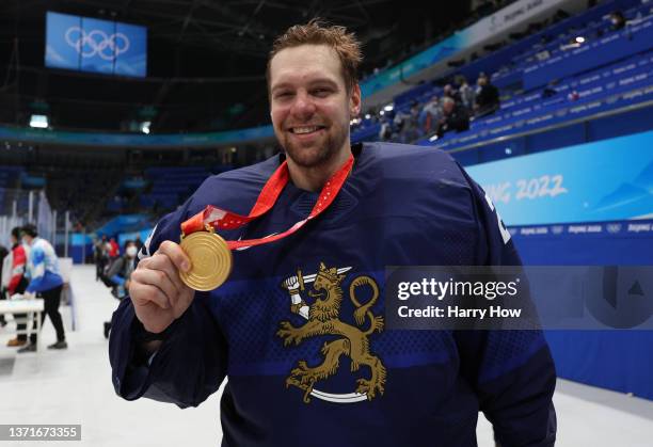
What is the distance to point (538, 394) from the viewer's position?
3.65ft

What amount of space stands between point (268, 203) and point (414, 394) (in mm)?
509

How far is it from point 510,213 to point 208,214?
13.6 ft

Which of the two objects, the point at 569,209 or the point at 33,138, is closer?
the point at 569,209

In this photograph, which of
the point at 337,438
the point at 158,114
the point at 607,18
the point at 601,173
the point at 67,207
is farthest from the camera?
the point at 158,114

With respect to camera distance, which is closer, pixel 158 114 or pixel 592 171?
pixel 592 171

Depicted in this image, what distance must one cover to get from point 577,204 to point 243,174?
11.7ft

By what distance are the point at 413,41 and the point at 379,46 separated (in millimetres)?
4150

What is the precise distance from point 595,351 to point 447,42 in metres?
13.6

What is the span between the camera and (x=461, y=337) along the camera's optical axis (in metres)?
1.14

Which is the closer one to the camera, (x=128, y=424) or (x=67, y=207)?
(x=128, y=424)

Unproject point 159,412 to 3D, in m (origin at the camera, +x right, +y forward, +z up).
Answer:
(-1.19, 3.71, -1.34)

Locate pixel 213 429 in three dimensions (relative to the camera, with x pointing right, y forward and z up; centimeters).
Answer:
(-73, 337, -133)

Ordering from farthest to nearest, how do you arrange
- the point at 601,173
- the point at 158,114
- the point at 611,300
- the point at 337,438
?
the point at 158,114 > the point at 601,173 > the point at 611,300 > the point at 337,438

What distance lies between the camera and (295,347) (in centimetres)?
107

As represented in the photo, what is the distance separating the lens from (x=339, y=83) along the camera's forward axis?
1.17 metres

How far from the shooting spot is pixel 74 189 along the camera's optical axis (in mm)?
28250

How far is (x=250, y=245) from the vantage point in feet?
3.49

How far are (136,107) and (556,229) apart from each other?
1242 inches

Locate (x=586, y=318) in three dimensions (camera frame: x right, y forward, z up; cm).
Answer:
(184, 369, -67)

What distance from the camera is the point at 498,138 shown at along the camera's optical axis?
17.8 ft

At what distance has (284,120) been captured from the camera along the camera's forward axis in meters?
1.16

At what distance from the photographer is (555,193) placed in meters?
4.28
